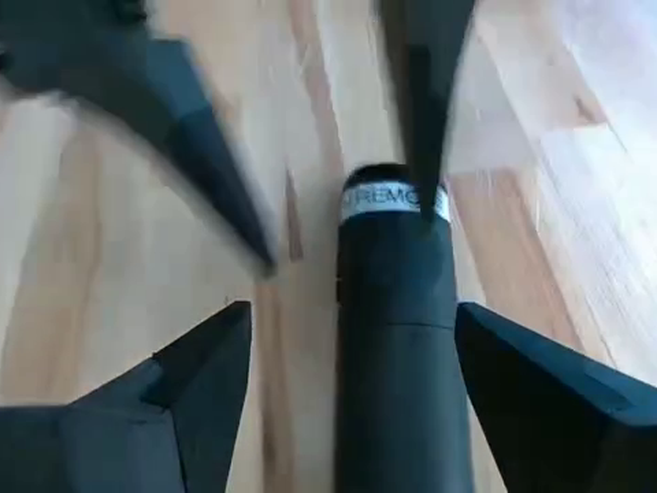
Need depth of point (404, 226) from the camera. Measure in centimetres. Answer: 15.4 cm
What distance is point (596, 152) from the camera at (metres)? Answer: 0.205 m
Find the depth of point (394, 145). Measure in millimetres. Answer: 204 mm
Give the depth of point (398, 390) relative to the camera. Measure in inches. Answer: 5.2 in
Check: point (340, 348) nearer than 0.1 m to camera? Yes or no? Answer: No
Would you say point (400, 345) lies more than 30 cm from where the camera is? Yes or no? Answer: No
